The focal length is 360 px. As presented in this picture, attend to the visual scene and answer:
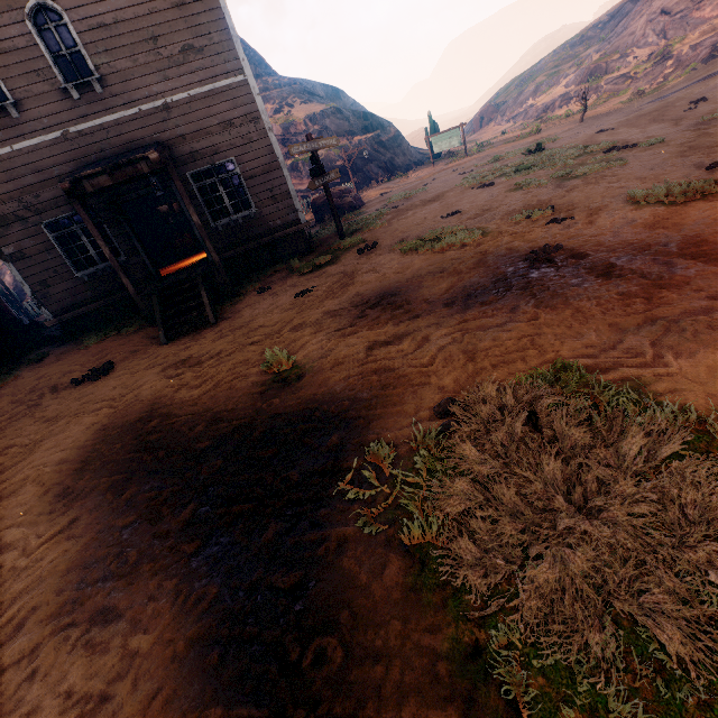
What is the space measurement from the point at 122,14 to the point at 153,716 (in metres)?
13.0

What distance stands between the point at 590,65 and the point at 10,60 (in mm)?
44885

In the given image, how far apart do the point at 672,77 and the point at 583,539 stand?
115 ft

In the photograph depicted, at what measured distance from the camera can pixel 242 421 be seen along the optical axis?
13.6 ft

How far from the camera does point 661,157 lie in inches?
351

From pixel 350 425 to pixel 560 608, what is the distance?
86.8 inches

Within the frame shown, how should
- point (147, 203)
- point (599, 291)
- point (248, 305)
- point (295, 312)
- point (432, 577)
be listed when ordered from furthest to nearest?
point (147, 203), point (248, 305), point (295, 312), point (599, 291), point (432, 577)

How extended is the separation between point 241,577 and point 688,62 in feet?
121

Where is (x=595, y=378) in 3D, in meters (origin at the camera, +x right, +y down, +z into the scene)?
(2.00, 0.17, 3.04)

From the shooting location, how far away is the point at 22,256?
9.68m

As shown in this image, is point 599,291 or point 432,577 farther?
point 599,291

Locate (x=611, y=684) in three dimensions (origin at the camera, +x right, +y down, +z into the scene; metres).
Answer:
(1.02, 1.32, 1.45)

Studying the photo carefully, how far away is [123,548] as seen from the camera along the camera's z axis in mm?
3021

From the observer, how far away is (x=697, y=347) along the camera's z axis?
3.02m

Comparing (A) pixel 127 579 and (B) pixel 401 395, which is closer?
(A) pixel 127 579

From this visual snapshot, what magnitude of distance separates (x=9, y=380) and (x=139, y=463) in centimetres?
745

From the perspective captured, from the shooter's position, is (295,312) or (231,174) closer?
(295,312)

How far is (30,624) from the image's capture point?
2621mm

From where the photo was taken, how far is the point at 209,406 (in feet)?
15.7

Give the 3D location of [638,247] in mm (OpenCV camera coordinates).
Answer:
(3877, -1546, 4973)

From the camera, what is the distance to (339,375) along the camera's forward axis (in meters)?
4.38

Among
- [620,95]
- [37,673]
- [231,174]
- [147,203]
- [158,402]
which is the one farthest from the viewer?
[620,95]

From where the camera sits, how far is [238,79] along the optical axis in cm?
975
